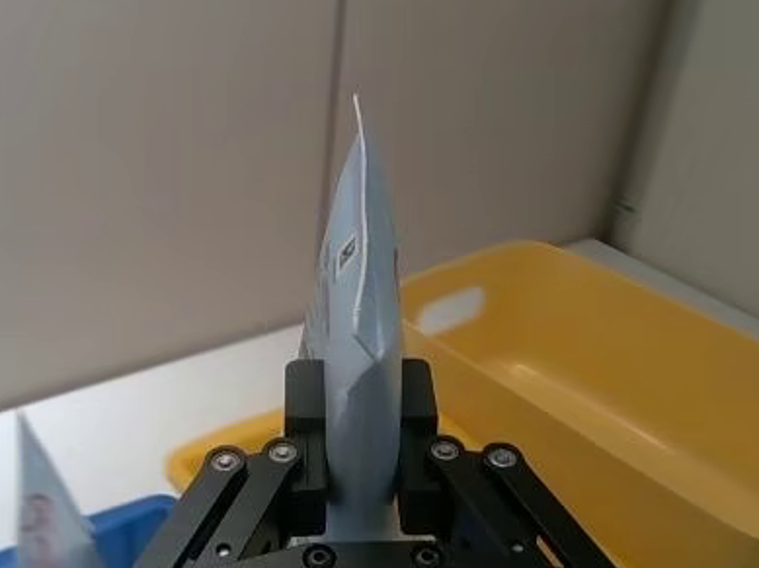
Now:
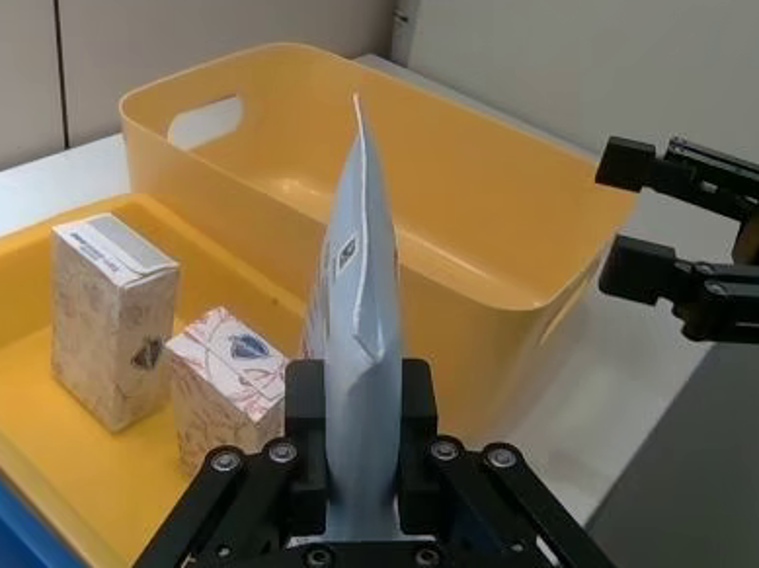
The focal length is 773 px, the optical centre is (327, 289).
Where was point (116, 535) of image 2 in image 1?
out of view
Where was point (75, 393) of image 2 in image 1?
hidden
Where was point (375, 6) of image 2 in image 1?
[598, 195]
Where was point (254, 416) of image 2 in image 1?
out of view
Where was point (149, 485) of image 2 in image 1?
out of view
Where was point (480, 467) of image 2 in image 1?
on the gripper
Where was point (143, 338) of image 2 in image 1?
hidden
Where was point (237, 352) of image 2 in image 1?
hidden
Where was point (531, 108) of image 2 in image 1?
out of view
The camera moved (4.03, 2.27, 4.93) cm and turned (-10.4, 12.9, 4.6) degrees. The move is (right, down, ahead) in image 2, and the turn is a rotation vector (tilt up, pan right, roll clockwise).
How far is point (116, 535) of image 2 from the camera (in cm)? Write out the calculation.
Match in image 1: out of view, so can't triangulate
Depth ≈ 35.6 cm
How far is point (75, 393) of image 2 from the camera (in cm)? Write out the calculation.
Match in image 1: hidden, so can't triangulate
Depth ≈ 41.0 cm
